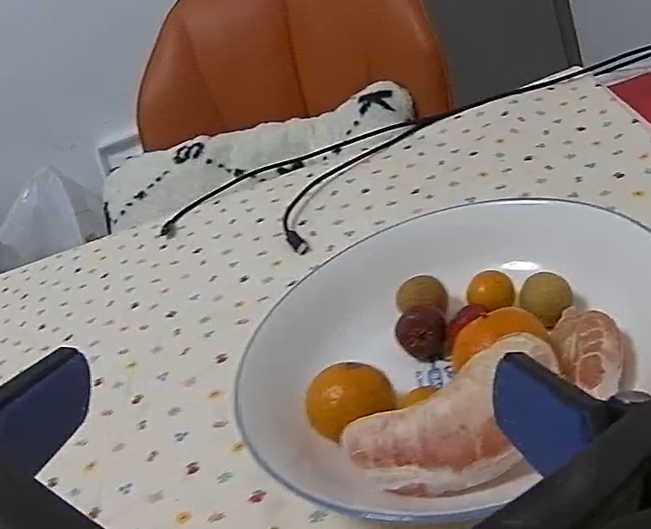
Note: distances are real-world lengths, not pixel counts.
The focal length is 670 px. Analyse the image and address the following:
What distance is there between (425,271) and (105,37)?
1557mm

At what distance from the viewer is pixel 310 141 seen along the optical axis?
2.823 ft

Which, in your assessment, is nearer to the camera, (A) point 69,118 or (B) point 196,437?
(B) point 196,437

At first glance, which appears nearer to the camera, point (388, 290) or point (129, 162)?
point (388, 290)

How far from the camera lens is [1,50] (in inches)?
64.53

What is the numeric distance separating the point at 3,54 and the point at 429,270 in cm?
168.9

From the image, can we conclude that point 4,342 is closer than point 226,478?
No

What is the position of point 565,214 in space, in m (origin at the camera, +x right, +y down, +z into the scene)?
(0.124, -0.024, 0.333)

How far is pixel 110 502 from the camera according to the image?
0.314 meters

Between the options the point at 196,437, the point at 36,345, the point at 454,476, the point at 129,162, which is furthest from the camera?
the point at 129,162

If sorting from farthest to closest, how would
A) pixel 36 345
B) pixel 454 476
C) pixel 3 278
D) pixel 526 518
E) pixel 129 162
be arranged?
1. pixel 129 162
2. pixel 3 278
3. pixel 36 345
4. pixel 454 476
5. pixel 526 518

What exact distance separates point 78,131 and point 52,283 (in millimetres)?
1335

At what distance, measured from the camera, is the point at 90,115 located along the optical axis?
1754 millimetres

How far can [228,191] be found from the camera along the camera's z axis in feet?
2.016

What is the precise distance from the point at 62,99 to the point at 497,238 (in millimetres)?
1650

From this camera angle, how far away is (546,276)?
0.310m

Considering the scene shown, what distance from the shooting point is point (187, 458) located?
0.328 meters

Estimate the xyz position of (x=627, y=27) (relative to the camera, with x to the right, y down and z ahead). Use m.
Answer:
(0.701, -0.524, 1.374)

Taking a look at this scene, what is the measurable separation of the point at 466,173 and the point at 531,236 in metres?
0.148

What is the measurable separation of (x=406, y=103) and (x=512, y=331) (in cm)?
58.1

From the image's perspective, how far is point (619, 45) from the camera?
1.461 m

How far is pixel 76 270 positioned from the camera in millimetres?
578

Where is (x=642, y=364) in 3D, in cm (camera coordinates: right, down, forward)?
(12.9, 4.3, 25.4)
